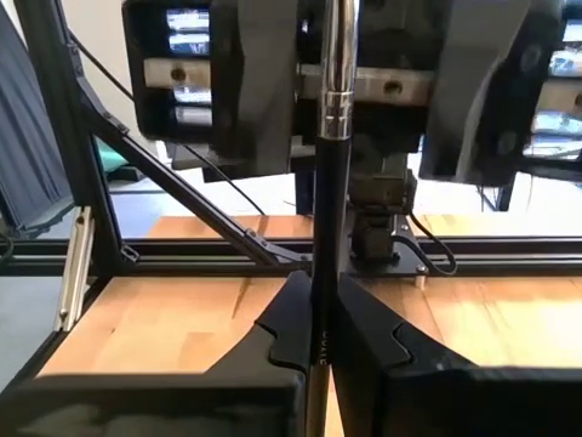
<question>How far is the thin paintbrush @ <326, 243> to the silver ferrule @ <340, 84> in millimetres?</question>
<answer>roughly 33 millimeters</answer>
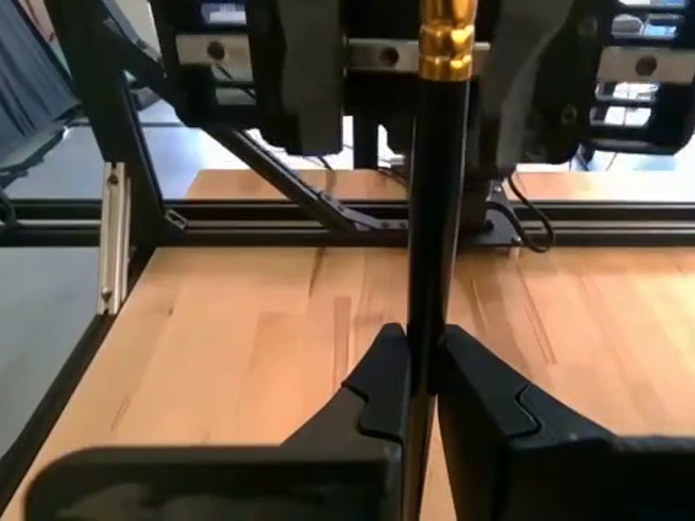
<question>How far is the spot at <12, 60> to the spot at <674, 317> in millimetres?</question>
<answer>roughly 3130 millimeters</answer>
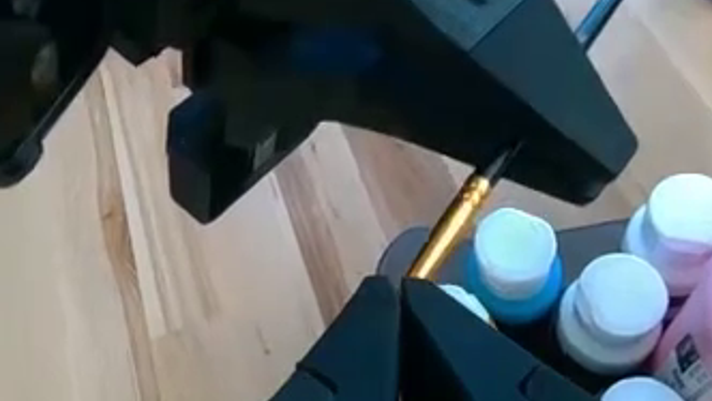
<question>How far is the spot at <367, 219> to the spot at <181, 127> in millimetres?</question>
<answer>roughly 189 millimeters</answer>
